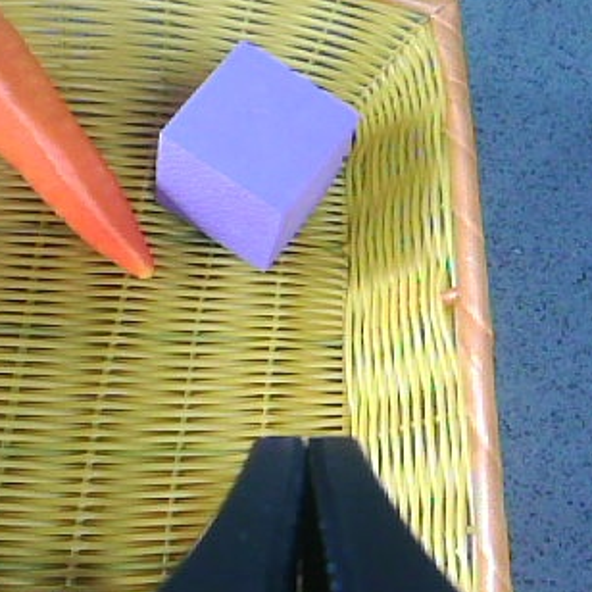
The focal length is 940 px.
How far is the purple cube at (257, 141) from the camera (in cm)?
39.8
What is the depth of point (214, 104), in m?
0.377
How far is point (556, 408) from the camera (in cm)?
43.5
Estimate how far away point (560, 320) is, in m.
0.454
